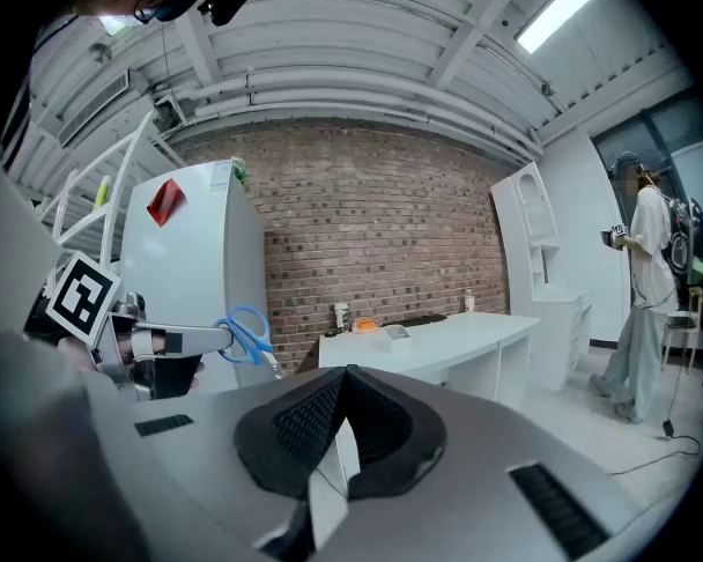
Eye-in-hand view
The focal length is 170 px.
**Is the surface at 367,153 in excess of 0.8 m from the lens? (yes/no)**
yes

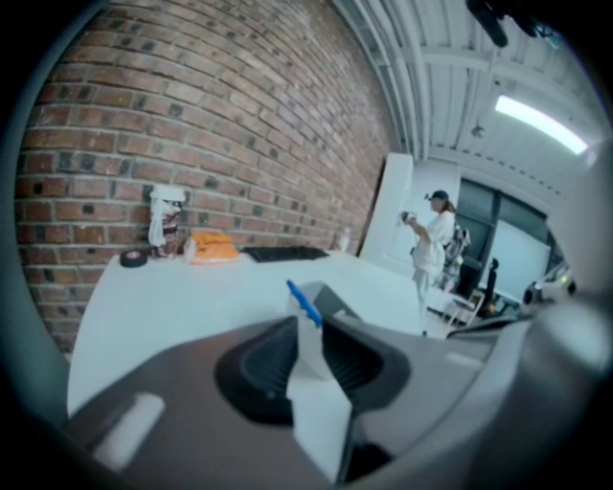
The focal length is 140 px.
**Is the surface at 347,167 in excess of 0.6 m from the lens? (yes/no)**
yes

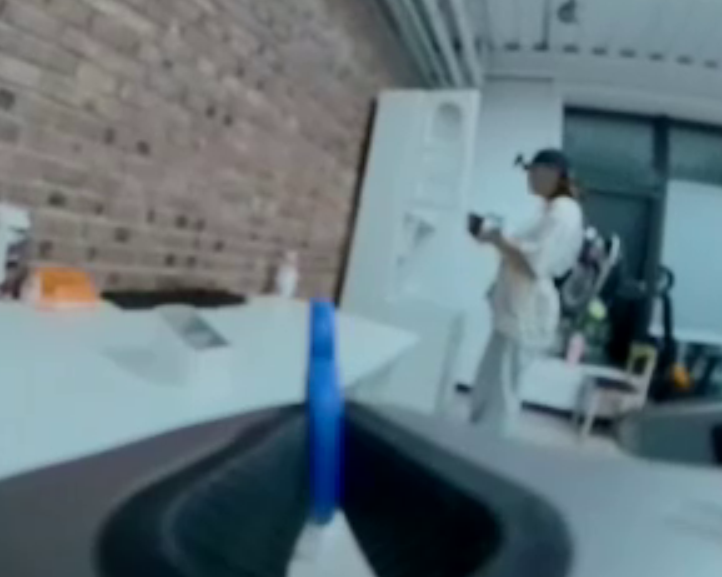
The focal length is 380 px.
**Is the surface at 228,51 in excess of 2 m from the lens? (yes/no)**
no

